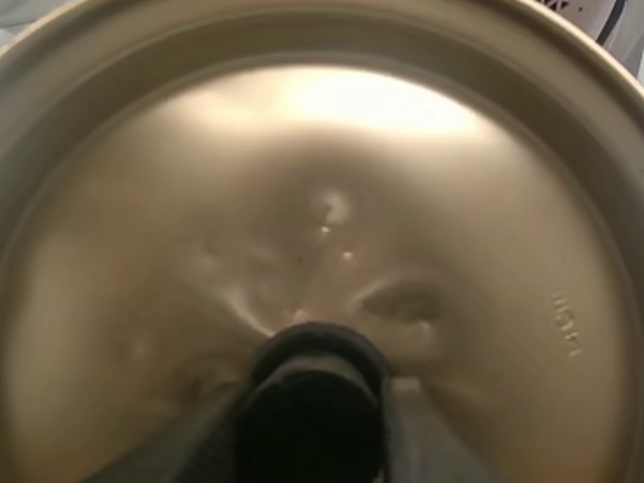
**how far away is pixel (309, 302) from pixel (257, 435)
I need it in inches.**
1.3 inches

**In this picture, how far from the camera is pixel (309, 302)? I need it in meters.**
0.145 meters

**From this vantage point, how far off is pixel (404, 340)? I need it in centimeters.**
14.4 centimeters

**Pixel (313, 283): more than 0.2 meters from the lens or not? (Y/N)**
N

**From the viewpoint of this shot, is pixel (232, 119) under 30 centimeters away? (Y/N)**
Y

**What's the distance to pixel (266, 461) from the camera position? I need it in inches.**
4.8 inches

